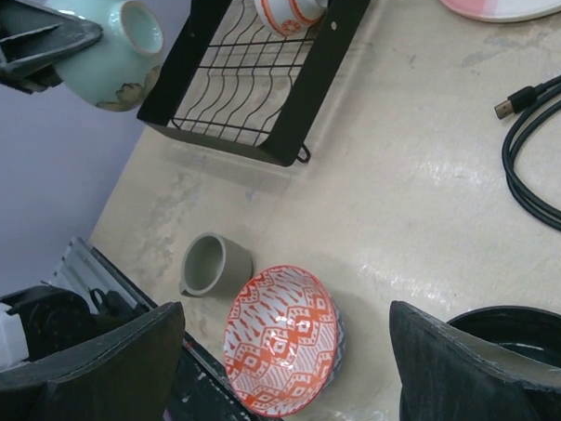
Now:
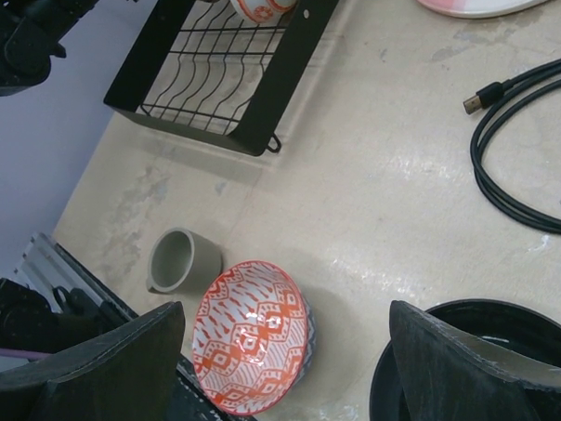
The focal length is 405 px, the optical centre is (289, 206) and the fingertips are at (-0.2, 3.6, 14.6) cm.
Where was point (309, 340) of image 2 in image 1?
[339, 344]
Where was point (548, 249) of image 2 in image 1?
out of view
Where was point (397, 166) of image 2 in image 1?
[427, 172]
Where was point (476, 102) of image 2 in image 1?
[508, 107]
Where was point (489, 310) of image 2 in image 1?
[522, 318]
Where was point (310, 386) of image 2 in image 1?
[340, 390]
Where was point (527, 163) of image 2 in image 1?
out of view
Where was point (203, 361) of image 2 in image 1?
[235, 363]
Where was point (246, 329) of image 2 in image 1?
[276, 332]
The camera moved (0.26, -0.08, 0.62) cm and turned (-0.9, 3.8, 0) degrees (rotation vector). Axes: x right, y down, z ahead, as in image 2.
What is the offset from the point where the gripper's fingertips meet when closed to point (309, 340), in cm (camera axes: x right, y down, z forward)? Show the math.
Match in image 1: (339, 344)
Lens distortion: small
Without the rotation = (339, 344) rotated by (0.9, -3.8, 0) degrees = (312, 336)
Disparity in y = 336 - 340 = -4 px, too small to triangulate
Depth by eye: about 29.7 cm
Right of the camera = (x - centre x) * depth / focal length = (309 - 289) * 29.7 / 405 = 1.5 cm
Down from the camera = (y - centre y) * depth / focal length = (340 - 206) * 29.7 / 405 = 9.8 cm
Offset = (right, down, depth) - fingertips = (1.5, 9.8, 29.7) - (-0.2, 3.6, 14.6) = (1.7, 6.2, 15.1) cm
Between the fingers? no
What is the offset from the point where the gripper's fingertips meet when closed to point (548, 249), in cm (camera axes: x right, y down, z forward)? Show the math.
Match in image 1: out of view, so can't triangulate
Depth by eye: about 27.4 cm
Right of the camera: about 17.8 cm
Down from the camera: about 2.9 cm
Offset = (right, down, depth) - fingertips = (17.8, 2.9, 27.4) - (-0.2, 3.6, 14.6) = (18.0, -0.7, 12.8) cm
Between the fingers? no
